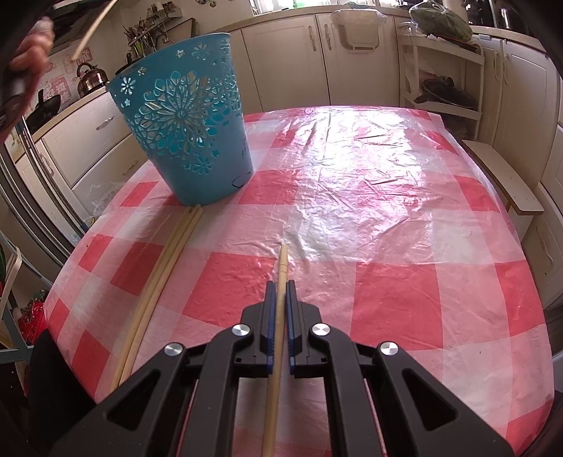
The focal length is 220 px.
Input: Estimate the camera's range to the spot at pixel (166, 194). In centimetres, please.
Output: 25 centimetres
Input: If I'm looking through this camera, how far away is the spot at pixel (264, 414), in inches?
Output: 3 inches
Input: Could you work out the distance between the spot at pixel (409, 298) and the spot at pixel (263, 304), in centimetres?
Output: 8 centimetres
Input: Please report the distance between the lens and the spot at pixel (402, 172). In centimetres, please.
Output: 19 centimetres
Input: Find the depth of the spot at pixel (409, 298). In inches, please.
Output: 4 inches
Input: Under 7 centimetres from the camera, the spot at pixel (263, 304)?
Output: No
